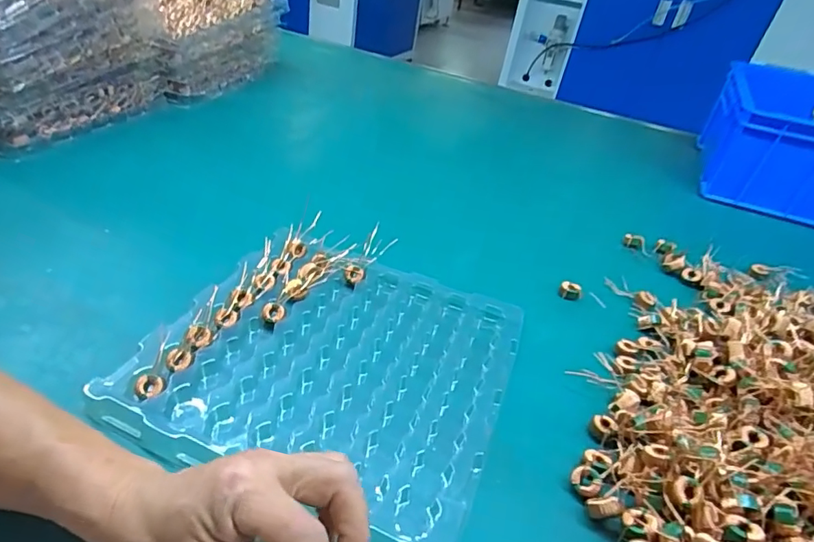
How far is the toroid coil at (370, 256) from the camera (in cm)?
54.5
